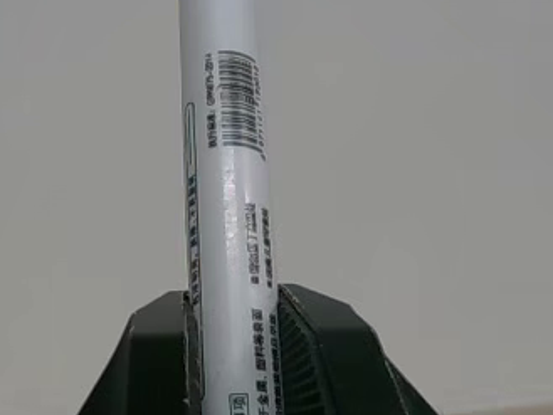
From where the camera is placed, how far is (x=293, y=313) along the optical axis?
85 millimetres

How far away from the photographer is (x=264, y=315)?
9.2cm

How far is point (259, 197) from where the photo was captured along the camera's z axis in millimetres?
103

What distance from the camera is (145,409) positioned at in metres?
0.06

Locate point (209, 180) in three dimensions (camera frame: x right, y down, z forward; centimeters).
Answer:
(-1.0, -0.4, 10.2)

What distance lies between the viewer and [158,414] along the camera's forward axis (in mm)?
63

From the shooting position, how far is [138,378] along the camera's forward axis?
0.07 m

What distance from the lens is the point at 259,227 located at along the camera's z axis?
0.328 ft

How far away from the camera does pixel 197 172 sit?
10.4cm

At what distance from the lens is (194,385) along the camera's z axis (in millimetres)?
75
